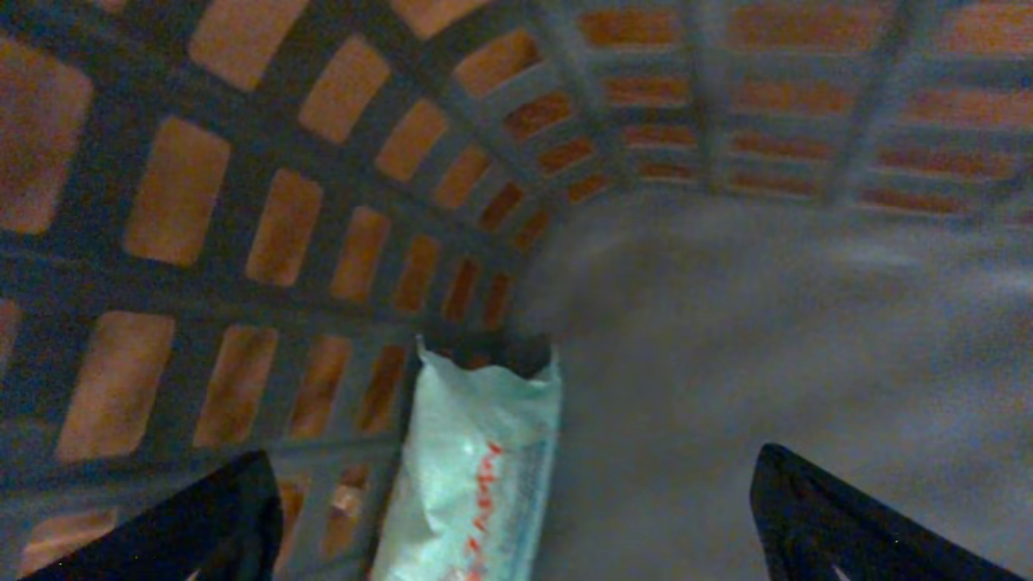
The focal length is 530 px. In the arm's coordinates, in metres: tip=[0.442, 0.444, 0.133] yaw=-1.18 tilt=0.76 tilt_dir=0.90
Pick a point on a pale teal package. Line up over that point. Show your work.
Pale teal package: pixel (472, 486)
Spot straight below the gripper: (636, 438)
Offset right in the image ~ -0.042 m
Offset up in the image ~ -0.013 m
Image right, in the arm's axes = (cos(yaw), sin(yaw)) = (cos(-1.18), sin(-1.18)) = (0.381, -0.925)
Image up, in the arm's axes = (-sin(yaw), cos(yaw)) = (0.925, 0.381)
Move = offset right * image right + offset up * image up = -0.042 * (0.381, -0.925) + (-0.013) * (0.925, 0.381) = (-0.028, 0.034) m
New position = tip + move = (0.442, 0.444) + (-0.028, 0.034) = (0.414, 0.478) m
Length of the move = sqrt((-0.028)**2 + 0.034**2) = 0.044 m
Lined up to begin with (within 0.02 m)? 0.044 >= 0.02, so no
